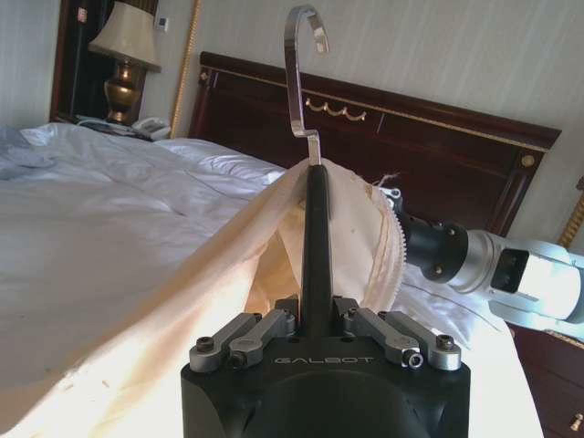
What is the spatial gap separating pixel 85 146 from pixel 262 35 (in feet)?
4.121

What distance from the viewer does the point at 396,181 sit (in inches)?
69.12

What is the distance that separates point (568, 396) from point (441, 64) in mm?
1413

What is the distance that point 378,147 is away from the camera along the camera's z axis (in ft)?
5.805

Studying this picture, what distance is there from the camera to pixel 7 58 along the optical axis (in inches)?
111.82

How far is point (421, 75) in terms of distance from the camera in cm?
168.1

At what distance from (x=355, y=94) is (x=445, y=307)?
1.311 m

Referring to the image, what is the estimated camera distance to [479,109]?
1.574 metres

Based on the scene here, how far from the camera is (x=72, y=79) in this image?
10.411 feet

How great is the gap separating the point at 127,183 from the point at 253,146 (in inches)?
43.22

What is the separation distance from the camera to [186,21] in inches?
92.38

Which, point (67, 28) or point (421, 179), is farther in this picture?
point (67, 28)

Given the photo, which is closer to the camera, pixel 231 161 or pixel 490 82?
pixel 490 82

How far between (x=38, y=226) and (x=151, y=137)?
1.652 meters

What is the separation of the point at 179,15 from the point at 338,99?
135.1 cm

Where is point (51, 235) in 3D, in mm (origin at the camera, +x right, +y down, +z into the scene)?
(-453, 23, 665)

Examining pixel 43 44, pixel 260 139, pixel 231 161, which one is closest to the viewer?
pixel 231 161

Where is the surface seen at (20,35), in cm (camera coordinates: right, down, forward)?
(-218.5, -150.6, 284.7)

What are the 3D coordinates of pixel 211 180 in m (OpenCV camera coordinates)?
(-0.282, -0.148, 1.221)

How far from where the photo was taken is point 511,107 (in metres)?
1.514

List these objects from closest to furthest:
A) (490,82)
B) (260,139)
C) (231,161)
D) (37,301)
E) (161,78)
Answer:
1. (37,301)
2. (490,82)
3. (231,161)
4. (260,139)
5. (161,78)

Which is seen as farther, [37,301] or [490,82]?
[490,82]

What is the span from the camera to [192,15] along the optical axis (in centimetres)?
230.6
